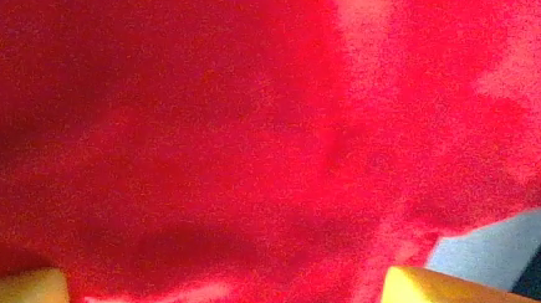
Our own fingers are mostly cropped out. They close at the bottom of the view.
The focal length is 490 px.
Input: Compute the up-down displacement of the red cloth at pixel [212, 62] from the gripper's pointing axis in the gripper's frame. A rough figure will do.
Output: Around 4cm up, I think.
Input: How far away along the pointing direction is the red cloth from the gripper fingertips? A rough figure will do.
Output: About 2cm.
